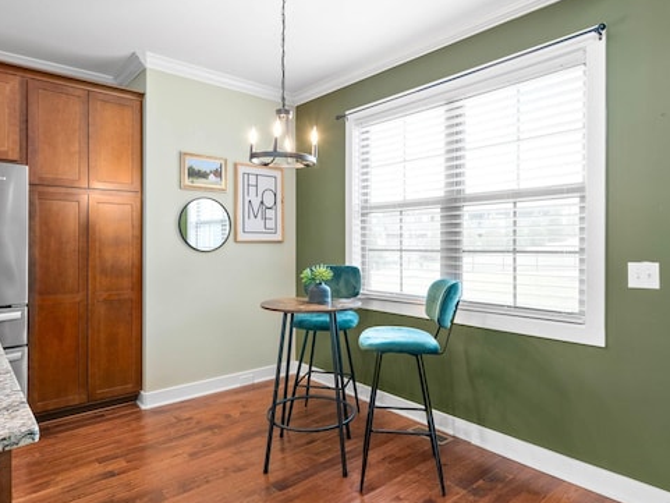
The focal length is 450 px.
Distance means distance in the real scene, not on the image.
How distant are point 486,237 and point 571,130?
29.5 inches

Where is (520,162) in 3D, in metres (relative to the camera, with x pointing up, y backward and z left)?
(0.51, -2.56, -1.06)

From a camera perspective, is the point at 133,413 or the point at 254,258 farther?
the point at 254,258

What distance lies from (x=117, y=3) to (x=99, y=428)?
268cm

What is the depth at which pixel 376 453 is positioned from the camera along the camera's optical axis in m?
2.67

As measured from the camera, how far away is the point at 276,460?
2.60 m

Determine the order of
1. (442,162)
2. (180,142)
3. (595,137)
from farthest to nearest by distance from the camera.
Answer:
(180,142)
(442,162)
(595,137)

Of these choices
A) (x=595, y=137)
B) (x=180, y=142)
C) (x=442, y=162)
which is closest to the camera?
(x=595, y=137)

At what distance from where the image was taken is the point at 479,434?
2745 millimetres

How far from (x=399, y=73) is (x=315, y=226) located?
148 cm

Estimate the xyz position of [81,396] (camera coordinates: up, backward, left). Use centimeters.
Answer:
(-102, -321, 178)

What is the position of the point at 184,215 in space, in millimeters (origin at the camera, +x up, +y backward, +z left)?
(290, -3593, 1195)

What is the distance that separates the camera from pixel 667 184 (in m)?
2.01

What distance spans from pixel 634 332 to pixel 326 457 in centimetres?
175

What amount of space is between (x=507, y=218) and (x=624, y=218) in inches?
24.2

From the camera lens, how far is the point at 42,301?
3056mm

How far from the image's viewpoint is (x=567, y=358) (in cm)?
235

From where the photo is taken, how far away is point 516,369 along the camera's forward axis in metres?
2.57

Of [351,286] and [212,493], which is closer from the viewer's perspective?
[212,493]

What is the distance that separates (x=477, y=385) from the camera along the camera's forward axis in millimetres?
2763

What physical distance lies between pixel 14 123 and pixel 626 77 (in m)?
3.57

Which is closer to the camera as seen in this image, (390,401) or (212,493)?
(212,493)

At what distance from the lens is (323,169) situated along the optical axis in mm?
3962
